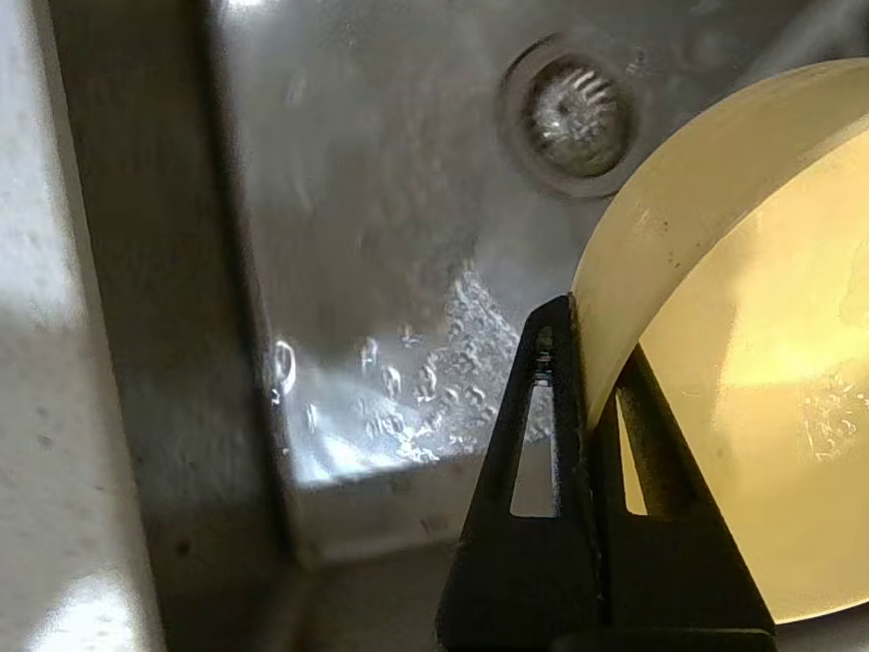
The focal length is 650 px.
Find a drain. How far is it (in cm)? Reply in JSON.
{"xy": [568, 119], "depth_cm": 45.6}
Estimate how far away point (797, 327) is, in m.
0.180
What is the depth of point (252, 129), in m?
0.412
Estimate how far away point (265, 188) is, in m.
0.416
